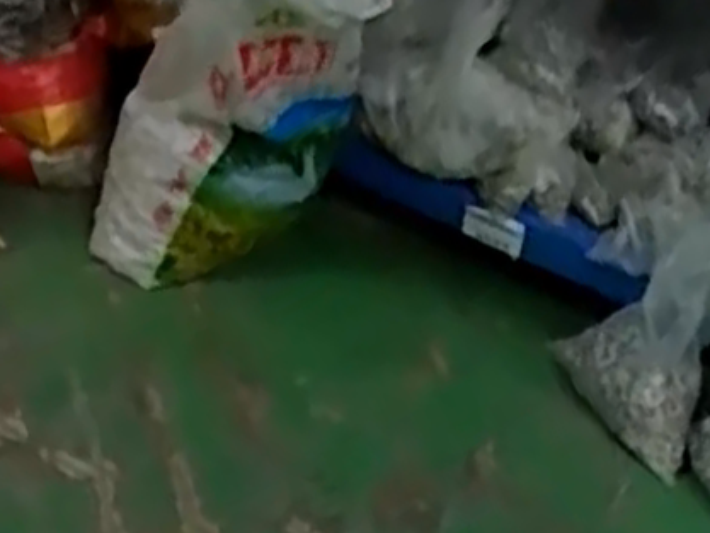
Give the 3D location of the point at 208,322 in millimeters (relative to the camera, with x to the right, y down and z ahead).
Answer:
(-183, 70, 1583)

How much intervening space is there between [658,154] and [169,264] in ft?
2.054

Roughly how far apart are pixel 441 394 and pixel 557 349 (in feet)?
0.495

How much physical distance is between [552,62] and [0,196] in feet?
2.445

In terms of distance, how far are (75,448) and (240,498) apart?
0.197 metres

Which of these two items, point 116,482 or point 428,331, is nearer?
point 116,482

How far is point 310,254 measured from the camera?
1.708 m

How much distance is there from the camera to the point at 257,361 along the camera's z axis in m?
1.564

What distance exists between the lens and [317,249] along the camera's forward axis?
1.713 m

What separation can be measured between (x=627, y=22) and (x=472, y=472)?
574 millimetres

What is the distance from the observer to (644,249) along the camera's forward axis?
1.536 metres

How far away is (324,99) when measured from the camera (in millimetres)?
1473

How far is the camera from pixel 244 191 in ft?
4.970

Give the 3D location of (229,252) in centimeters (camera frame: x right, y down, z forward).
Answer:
(-16.0, -1.7, 160.8)

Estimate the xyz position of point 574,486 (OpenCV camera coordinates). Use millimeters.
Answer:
(253, 254, 1502)

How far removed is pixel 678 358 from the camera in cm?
143.1

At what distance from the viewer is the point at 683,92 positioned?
5.143 ft

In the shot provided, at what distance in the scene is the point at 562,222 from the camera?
1.573 metres

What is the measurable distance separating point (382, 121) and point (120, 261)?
0.388m

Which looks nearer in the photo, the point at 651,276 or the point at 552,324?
the point at 651,276
